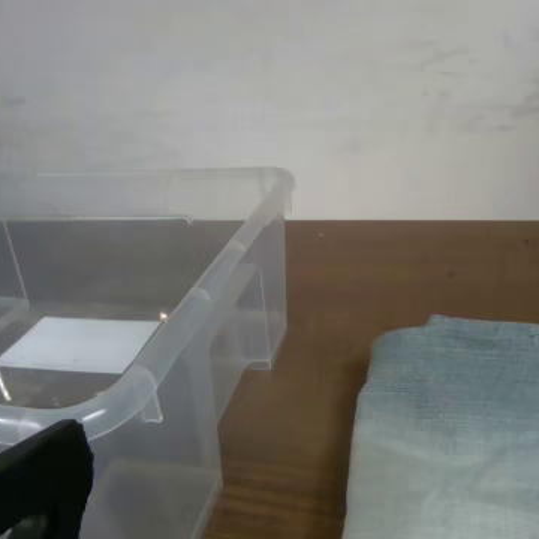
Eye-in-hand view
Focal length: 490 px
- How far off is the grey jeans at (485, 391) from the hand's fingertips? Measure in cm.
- about 20.4 centimeters
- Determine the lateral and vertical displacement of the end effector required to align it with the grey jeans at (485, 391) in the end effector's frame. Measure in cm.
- right: 9.2 centimeters; down: 10.6 centimeters
